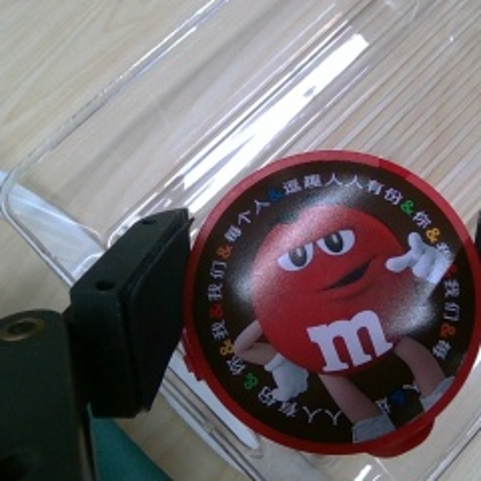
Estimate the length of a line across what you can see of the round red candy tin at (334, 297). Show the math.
Real size ≈ 5.8 cm
Edge pixels: (334, 151), (334, 453)
Apparent size = 453 − 151 = 302 px
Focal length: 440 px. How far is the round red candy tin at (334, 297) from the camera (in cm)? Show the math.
Distance from the camera = focal length × real size / apparent size = 440 × 5.8 / 302 = 8.5 cm
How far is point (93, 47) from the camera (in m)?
0.240
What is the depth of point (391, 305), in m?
0.083
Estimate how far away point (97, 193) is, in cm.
22.2
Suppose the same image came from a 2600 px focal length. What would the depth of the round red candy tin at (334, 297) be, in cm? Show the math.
Distance from the camera = focal length × real size / apparent size = 2600 × 5.8 / 302 = 49.9 cm
